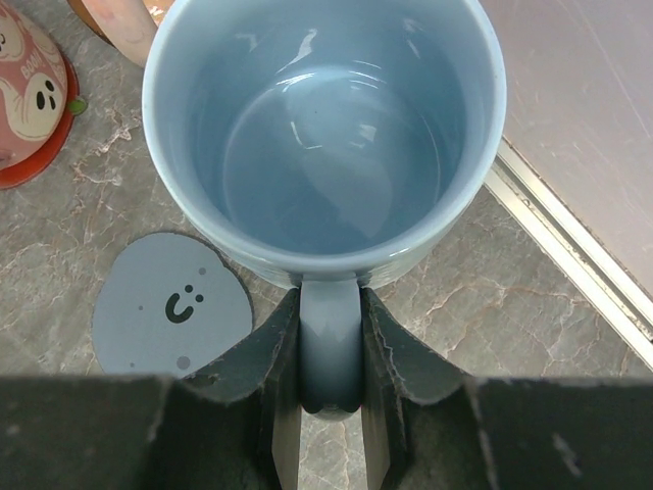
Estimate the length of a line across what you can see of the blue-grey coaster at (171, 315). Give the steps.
Real size ≈ 8.1 cm
Edge pixels: (97, 300), (251, 309)
Apparent size = √((251 − 97)² + (309 − 300)²) = 154 px
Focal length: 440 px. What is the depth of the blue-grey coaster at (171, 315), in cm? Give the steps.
Distance from the camera = focal length × real size / apparent size = 440 × 8.1 / 154 = 23.1 cm
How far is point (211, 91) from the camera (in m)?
0.135
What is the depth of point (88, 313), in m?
0.229
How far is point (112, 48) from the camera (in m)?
0.240
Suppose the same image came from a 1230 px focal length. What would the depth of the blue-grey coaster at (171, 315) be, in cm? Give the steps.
Distance from the camera = focal length × real size / apparent size = 1230 × 8.1 / 154 = 64.7 cm
